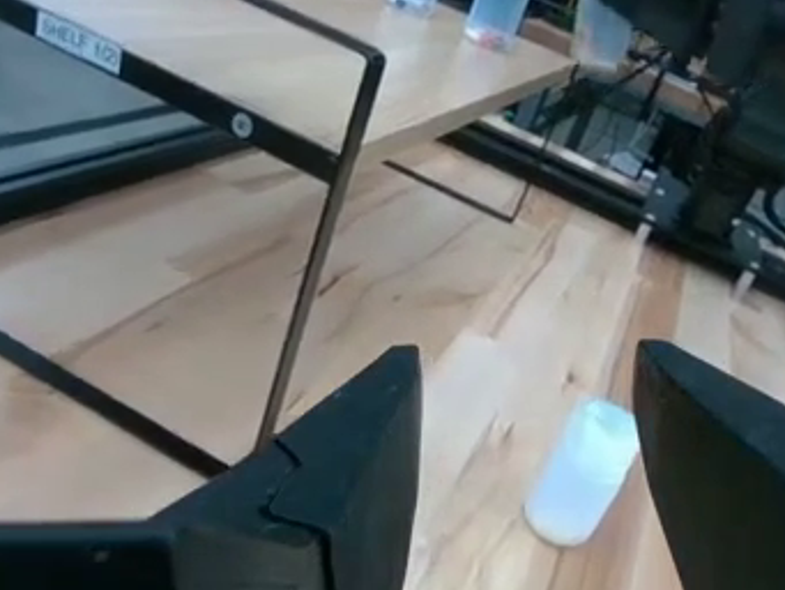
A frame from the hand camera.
How long is the white bottle @ column 585, row 469 in reality, in inches? Answer: Approx. 2.6 inches
I'd like to know the width of the white bottle @ column 585, row 469. (in inches) Answer: Approx. 1.2 inches
Compute the depth of the white bottle @ column 585, row 469 in camera coordinates. (in inches) Answer: Approx. 12.3 inches
